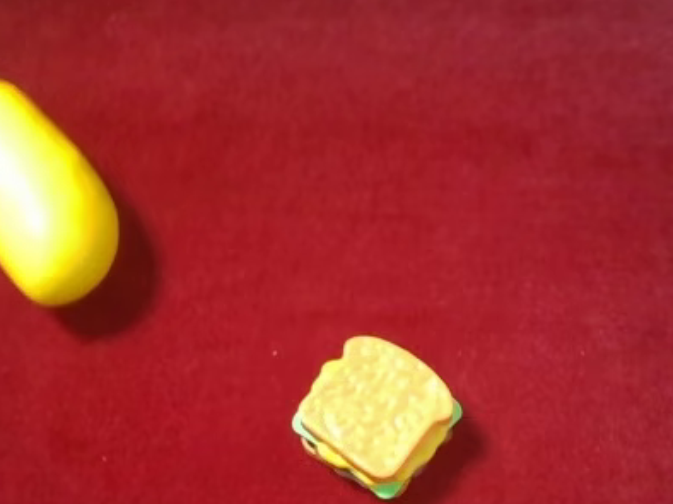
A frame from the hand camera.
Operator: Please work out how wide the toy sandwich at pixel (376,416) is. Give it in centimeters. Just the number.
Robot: 5.5
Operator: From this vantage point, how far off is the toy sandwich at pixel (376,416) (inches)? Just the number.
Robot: 16.2
